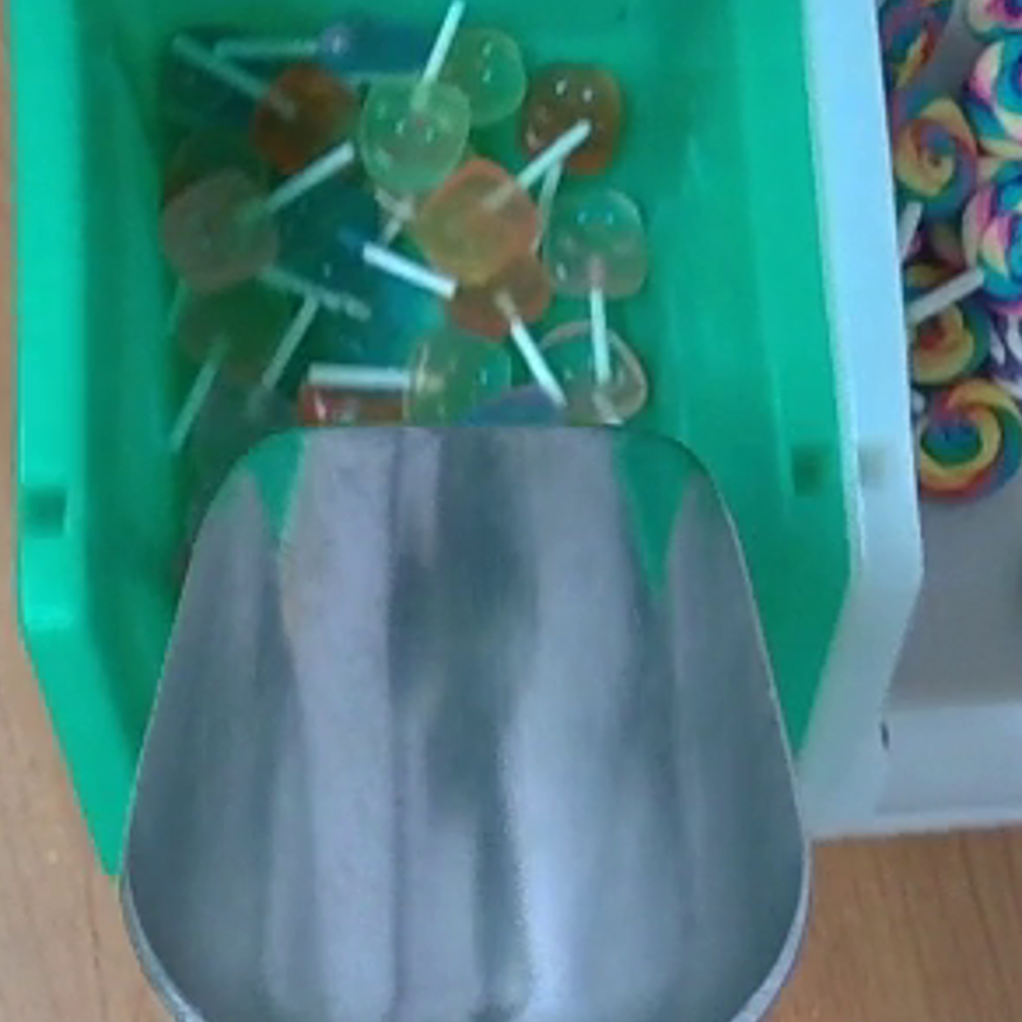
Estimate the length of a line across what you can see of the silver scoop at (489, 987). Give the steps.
Actual size ≈ 4.7 cm
Endpoints: (159, 987), (778, 987)
Apparent size = 778 − 159 = 619 px
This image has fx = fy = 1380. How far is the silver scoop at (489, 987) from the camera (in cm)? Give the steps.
Distance from the camera = focal length × actual size ÷ apparent size = 1380 × 4.7 ÷ 619 = 10.5 cm
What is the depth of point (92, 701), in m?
0.193
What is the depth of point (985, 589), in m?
0.281
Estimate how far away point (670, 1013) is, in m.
0.103
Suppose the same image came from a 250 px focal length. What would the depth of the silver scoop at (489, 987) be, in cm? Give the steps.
Distance from the camera = focal length × actual size ÷ apparent size = 250 × 4.7 ÷ 619 = 1.9 cm
